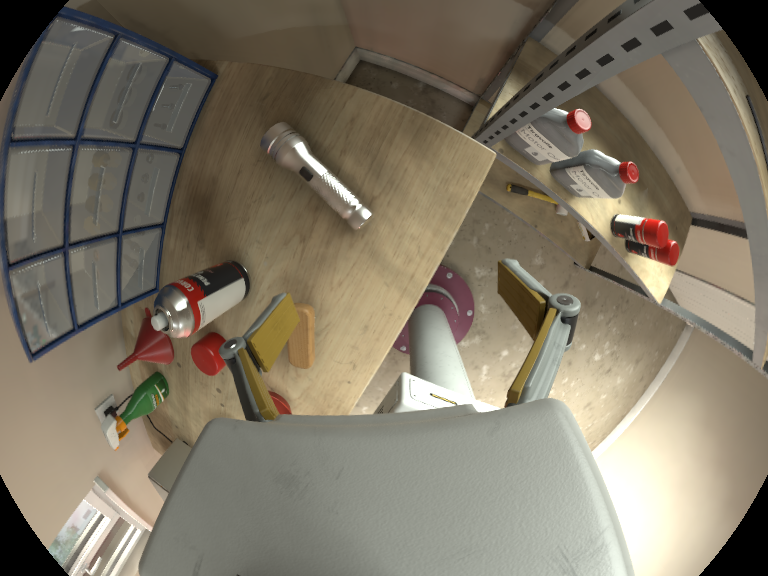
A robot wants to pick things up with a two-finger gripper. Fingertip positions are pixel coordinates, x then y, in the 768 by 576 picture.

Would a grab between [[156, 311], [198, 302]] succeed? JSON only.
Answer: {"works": true}

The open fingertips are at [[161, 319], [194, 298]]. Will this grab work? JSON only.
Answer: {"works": true}

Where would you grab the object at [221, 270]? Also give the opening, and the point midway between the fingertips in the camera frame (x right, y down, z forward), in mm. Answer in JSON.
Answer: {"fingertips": [[159, 283], [190, 341]], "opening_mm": 74, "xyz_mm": [-230, 27, 216]}

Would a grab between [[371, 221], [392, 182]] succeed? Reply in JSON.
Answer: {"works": false, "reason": "finger_hits_object"}

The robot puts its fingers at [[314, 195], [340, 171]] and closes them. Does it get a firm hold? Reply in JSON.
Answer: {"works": true}

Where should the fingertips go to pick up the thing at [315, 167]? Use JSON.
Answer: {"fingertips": [[306, 193], [336, 162]]}

